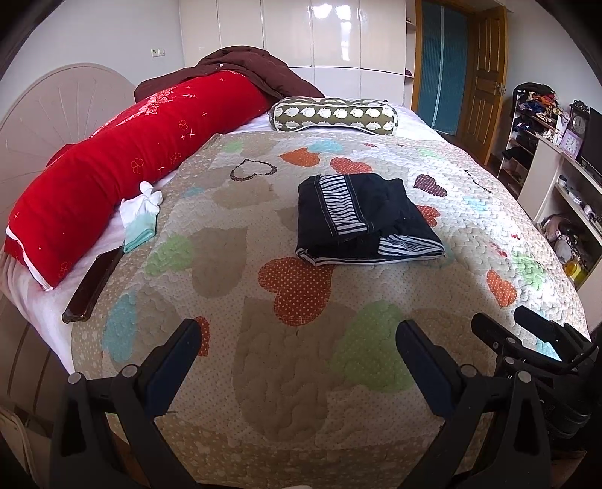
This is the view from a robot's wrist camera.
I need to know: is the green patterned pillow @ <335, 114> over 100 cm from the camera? no
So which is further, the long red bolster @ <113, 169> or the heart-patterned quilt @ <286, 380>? the long red bolster
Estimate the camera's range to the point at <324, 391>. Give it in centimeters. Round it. approx. 18 cm
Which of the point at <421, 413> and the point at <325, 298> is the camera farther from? the point at <325, 298>
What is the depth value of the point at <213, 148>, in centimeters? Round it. approx. 60 cm
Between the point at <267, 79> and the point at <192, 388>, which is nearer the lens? the point at <192, 388>
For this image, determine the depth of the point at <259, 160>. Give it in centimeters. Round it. approx. 51 cm
